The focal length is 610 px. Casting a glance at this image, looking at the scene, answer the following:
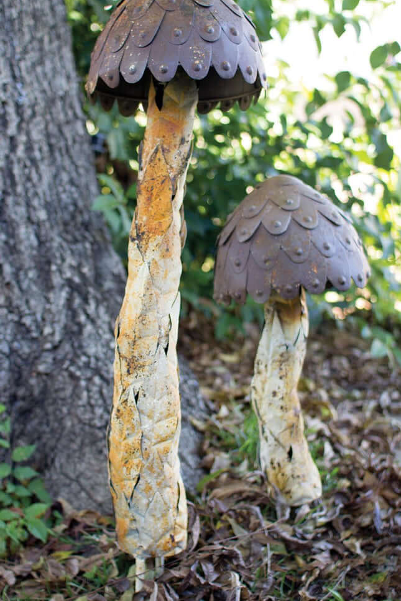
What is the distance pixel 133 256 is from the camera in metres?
1.82

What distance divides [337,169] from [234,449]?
5.25ft

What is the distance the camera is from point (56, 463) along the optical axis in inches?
96.8

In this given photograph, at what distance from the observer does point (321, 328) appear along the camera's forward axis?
14.1 ft

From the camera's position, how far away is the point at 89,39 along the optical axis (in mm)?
3296

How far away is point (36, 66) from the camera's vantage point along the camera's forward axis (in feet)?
8.19

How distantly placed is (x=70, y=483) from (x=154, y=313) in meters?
1.00

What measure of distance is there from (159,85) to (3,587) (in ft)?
5.60

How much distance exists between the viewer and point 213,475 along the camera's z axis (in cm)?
249

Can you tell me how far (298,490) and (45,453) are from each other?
39.6 inches

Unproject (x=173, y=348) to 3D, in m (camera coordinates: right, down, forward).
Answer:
(-0.08, 0.15, 1.89)

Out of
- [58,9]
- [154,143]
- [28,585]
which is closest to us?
[154,143]

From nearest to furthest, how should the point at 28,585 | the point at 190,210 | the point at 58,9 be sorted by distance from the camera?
1. the point at 28,585
2. the point at 58,9
3. the point at 190,210

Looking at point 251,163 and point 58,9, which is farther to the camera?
point 251,163

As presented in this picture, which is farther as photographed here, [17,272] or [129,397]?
[17,272]

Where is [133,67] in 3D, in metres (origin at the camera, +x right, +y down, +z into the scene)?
(-0.18, -0.61, 1.59)

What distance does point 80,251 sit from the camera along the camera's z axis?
261 centimetres

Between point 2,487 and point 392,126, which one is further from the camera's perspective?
point 392,126

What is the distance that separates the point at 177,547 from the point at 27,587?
548 mm

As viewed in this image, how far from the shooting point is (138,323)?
71.3 inches

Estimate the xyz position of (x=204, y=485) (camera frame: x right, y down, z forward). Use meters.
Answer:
(0.02, 0.73, 2.47)

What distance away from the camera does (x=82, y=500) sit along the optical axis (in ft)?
7.95

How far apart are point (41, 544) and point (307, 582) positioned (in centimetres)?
95
